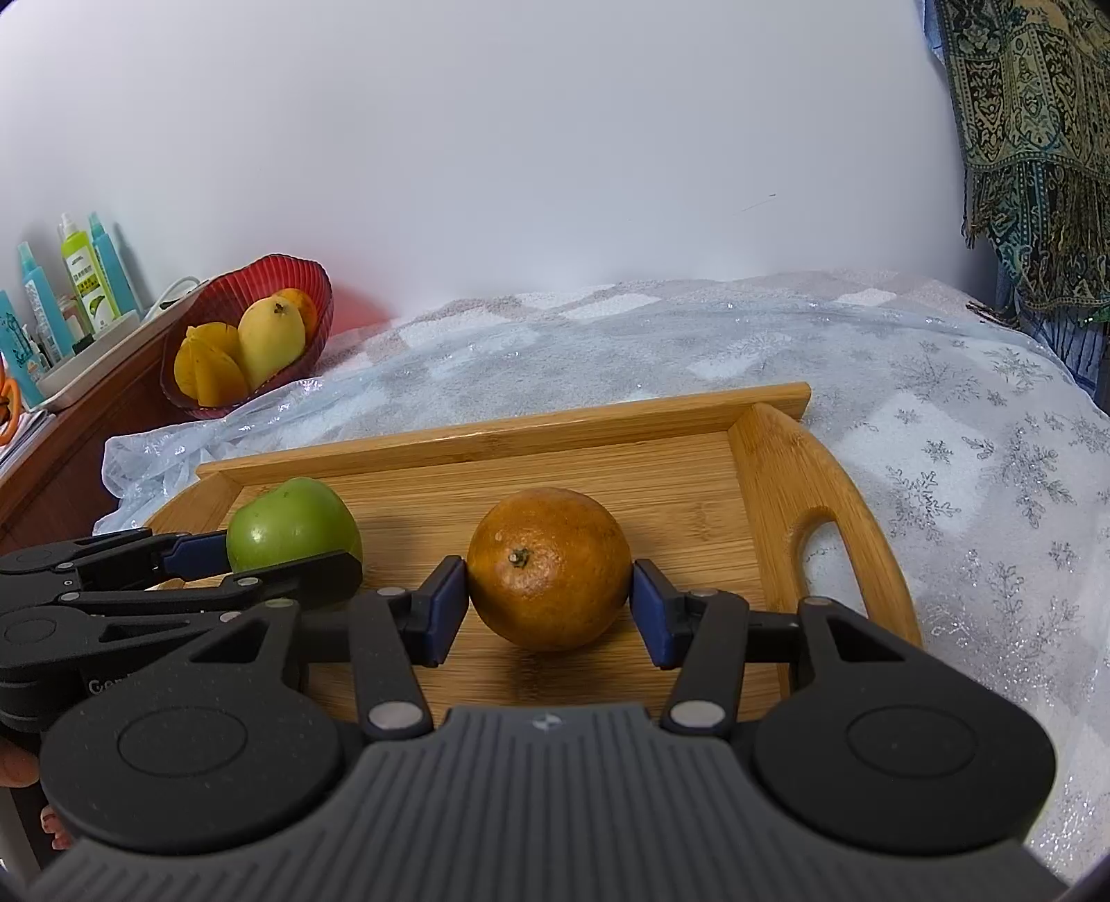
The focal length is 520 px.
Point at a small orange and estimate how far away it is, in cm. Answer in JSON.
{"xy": [549, 558], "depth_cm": 13.1}
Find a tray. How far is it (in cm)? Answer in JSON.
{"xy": [719, 486], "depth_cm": 21.4}
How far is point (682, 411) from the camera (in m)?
0.240
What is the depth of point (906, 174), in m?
0.406
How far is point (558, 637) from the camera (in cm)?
13.1
